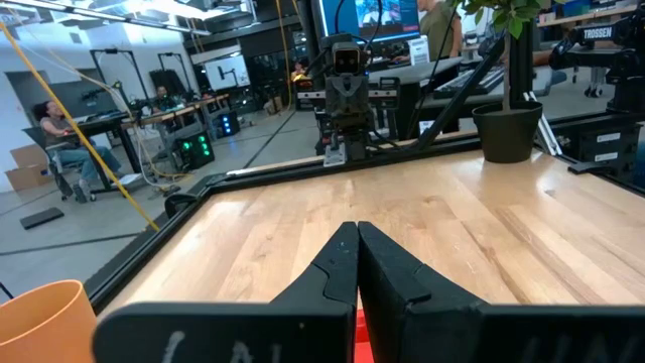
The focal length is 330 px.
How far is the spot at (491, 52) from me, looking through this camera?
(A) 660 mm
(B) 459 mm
A
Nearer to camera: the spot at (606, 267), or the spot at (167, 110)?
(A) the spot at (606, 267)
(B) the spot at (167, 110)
A
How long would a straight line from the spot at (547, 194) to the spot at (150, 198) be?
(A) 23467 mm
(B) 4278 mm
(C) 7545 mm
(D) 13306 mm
B
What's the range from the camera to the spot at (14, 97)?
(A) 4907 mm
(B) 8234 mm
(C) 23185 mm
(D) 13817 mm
A
